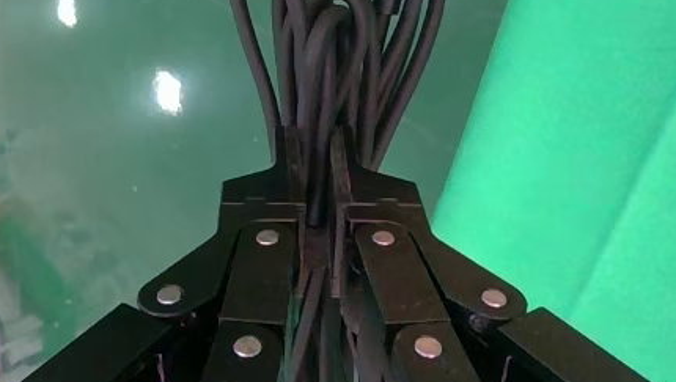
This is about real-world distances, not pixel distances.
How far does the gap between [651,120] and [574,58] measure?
0.057 meters

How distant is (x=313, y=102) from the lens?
0.158 m

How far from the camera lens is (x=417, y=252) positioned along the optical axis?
4.89 inches

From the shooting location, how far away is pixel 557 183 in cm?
47.0

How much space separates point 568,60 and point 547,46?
0.016m

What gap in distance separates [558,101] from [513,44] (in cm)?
4.7

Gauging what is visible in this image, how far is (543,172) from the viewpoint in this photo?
0.474 metres

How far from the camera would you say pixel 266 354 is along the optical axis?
9.6 centimetres

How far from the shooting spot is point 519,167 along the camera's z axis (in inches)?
19.11

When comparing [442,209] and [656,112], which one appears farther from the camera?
[442,209]

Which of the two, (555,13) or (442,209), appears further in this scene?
(442,209)

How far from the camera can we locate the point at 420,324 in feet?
0.337

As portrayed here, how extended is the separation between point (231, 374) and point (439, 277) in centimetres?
4.1

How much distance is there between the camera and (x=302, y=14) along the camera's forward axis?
0.151m

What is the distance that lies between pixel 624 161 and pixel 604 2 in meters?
0.098

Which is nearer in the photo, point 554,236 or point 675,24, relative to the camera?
point 675,24

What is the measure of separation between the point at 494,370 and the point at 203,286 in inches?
1.84

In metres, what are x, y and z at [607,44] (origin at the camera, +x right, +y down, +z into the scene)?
(0.159, -0.087, 0.414)

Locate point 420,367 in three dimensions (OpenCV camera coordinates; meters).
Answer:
(0.011, 0.023, 0.094)

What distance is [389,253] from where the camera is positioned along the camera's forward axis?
4.80 inches

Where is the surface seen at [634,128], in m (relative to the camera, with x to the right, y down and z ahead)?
(0.176, -0.038, 0.423)
